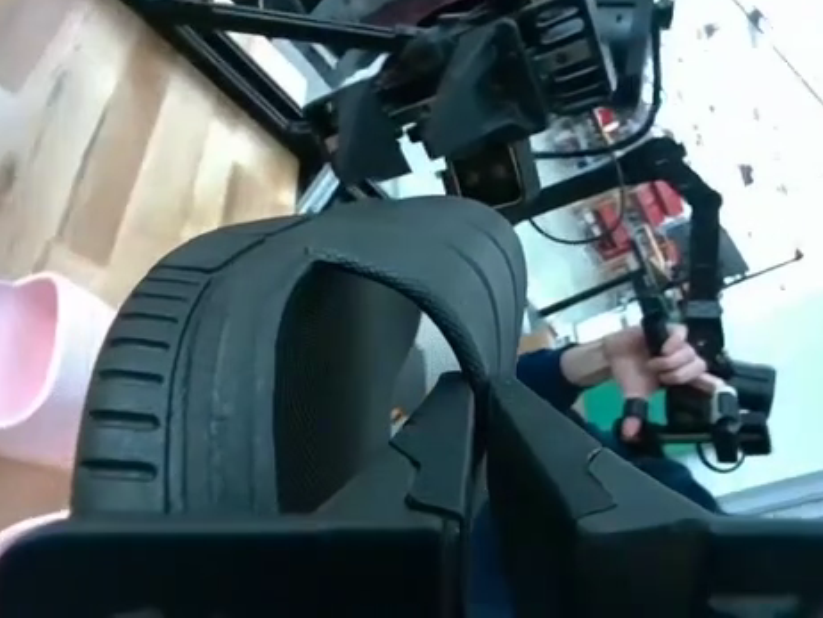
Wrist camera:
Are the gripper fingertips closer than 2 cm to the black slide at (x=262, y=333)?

No.

